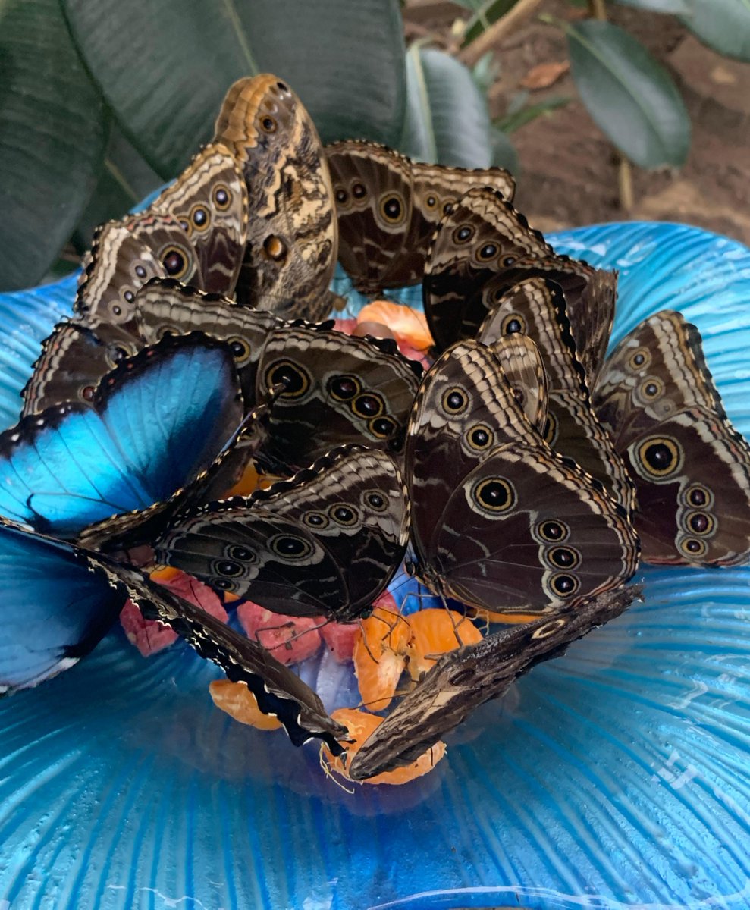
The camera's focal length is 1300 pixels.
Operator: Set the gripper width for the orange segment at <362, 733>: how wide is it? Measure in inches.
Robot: 0.7 inches
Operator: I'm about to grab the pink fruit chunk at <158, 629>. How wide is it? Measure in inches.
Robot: 0.8 inches
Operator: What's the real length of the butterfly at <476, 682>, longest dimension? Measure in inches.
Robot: 3.2 inches
